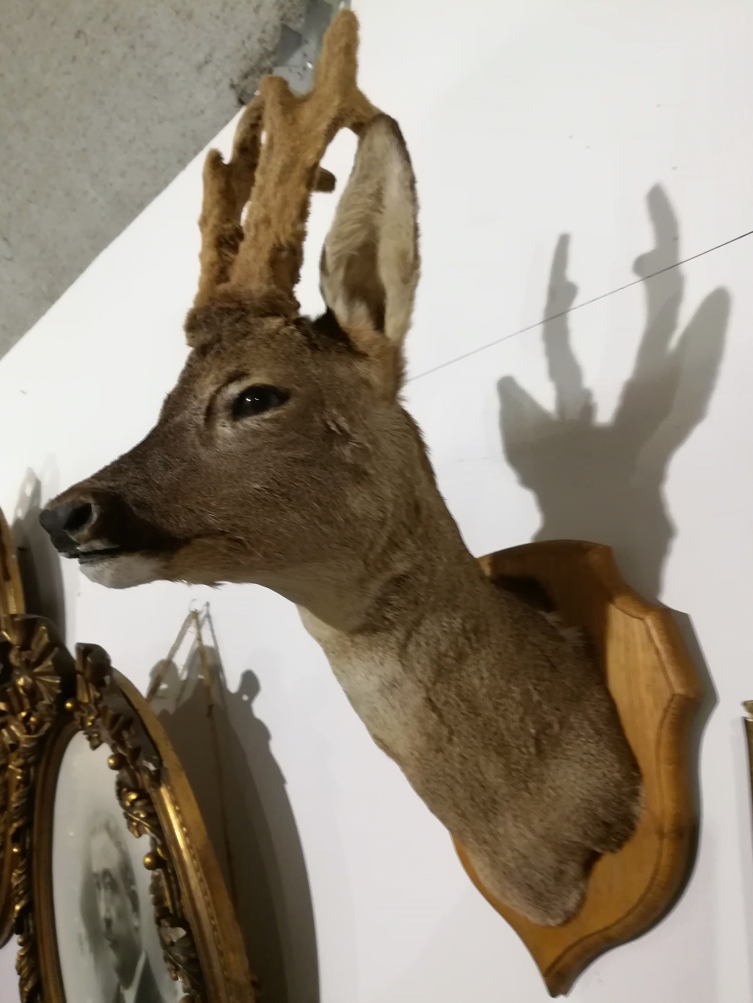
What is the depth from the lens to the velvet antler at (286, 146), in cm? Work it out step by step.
Edges: (342, 9), (211, 299)
Physical size across the view ≈ 19.4 cm
Apparent size = √((342 - 211)² + (299 - 9)²) = 318 px
Focal length ≈ 750 px
Depth = focal length · physical size / apparent size = 750 · 19.4 / 318 = 45.8 cm
